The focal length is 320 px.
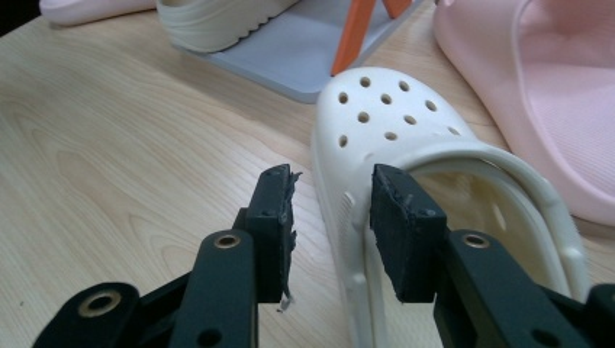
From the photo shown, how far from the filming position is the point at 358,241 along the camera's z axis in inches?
3.94

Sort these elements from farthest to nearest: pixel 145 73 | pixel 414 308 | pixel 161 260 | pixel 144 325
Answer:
pixel 145 73
pixel 161 260
pixel 414 308
pixel 144 325

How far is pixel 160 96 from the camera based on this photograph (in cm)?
33.1

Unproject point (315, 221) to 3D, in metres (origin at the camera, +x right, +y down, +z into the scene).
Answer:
(0.006, 0.033, 0.223)

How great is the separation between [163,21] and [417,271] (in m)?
0.335

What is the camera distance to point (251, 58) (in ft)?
1.088

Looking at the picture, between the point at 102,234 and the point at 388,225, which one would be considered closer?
the point at 388,225

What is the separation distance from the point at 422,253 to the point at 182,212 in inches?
8.27

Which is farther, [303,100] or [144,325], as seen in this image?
[303,100]

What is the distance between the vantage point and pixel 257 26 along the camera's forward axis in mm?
358

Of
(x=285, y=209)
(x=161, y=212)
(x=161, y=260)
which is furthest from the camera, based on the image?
(x=161, y=212)

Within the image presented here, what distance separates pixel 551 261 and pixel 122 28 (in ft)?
1.708

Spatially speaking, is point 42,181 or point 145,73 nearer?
point 42,181

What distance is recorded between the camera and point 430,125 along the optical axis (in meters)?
0.172

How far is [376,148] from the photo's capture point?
15.9cm

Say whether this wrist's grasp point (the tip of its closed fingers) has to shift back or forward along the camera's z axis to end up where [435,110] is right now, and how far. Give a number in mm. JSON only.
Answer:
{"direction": "forward", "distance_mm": 71}

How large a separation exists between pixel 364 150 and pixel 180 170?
17.4cm

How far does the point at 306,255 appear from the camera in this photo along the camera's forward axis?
0.209m

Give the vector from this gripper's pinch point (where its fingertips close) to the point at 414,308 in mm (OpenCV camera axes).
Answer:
(53, 71, 69)

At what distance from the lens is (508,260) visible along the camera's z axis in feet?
0.208

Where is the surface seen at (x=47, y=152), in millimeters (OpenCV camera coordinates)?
(-254, -20, 306)

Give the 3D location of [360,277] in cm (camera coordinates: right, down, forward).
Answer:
(1.7, 3.2, 9.8)

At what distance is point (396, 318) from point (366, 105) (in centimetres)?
12.5

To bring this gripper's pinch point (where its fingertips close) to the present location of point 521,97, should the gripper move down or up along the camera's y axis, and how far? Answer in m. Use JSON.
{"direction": "up", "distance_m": 0.059}

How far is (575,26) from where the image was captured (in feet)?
0.839

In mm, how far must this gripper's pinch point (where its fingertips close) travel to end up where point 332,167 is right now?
59

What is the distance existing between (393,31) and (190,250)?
29.3 centimetres
